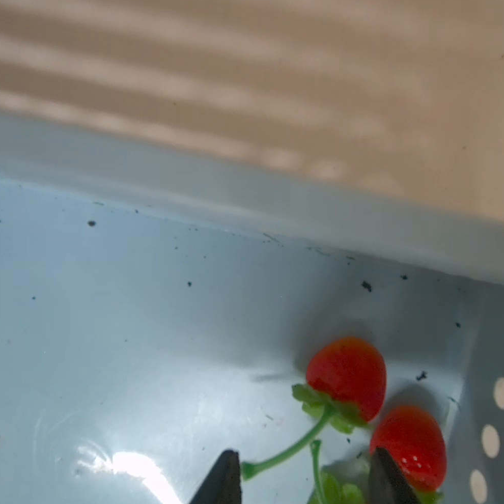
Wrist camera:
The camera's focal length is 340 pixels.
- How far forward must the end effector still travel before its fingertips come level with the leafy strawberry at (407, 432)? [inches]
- The leafy strawberry at (407, 432): 0.8 in.
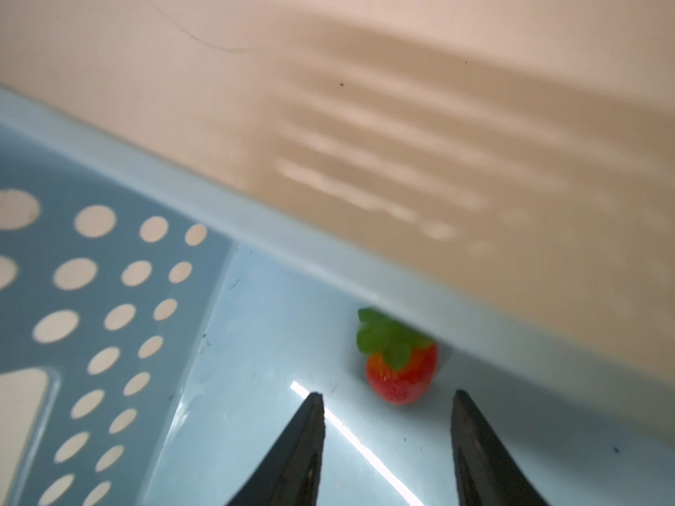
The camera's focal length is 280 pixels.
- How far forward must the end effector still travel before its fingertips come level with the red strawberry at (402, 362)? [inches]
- The red strawberry at (402, 362): 0.4 in.
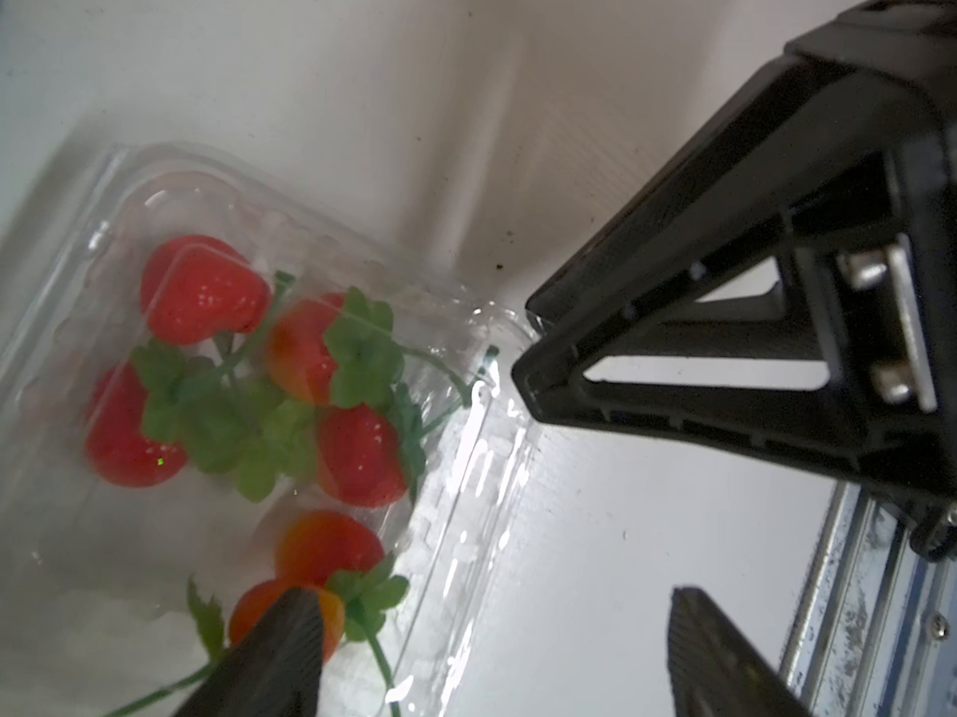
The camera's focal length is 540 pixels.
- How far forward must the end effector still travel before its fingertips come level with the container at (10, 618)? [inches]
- The container at (10, 618): 0.4 in.
